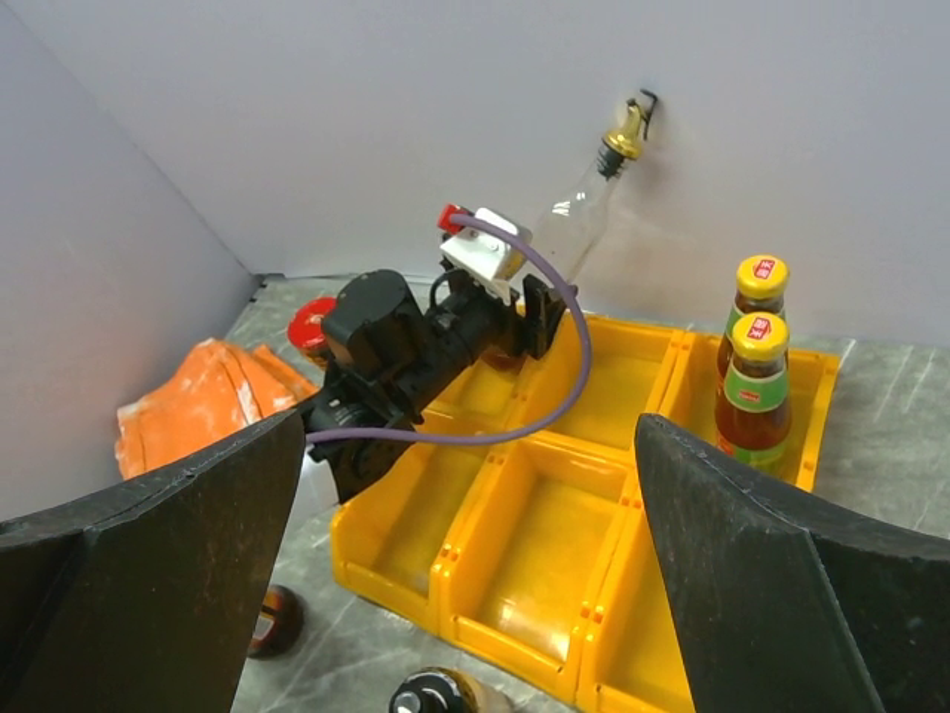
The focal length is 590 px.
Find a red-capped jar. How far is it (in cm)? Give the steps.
Position in the image: (305, 330)
Endpoints: (305, 357), (314, 300)
Size in the image = sqrt((314 - 305)^2 + (357 - 300)^2) = 58 px
Physical size: about 6.3 cm
Depth = focal length * physical size / size in the image = 590 * 6.3 / 58 = 64.1 cm
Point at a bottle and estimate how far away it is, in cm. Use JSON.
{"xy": [753, 409], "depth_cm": 40.1}
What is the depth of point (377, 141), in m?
0.612
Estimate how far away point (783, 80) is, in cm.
40.7
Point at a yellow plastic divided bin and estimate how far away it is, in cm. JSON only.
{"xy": [631, 664], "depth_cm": 44.8}
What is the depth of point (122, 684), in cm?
7.9
